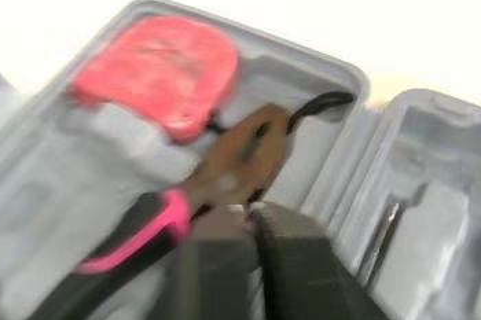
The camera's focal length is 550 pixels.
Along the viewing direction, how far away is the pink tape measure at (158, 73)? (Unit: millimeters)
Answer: Approximately 227 millimeters.
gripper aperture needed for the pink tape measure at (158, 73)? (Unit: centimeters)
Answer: Something like 5.9 centimeters.
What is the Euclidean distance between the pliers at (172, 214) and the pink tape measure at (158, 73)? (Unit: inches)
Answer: Best guess: 2.7 inches.
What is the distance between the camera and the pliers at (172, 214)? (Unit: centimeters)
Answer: Around 18.9 centimeters.
